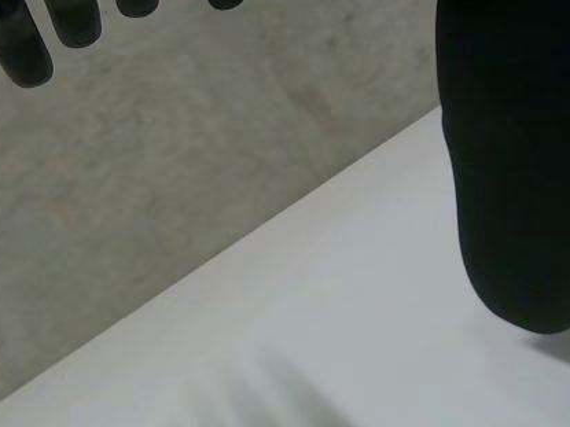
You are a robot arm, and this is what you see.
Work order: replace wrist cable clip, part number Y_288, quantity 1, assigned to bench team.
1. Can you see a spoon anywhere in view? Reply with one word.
No
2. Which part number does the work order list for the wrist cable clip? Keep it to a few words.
Y_288
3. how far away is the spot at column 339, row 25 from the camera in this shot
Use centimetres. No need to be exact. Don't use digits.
Seventy-one centimetres
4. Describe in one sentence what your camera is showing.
Dark, rounded gripper parts reach in from the top and right over a smooth white surface, with a mottled grey surface beyond its diagonal edge.
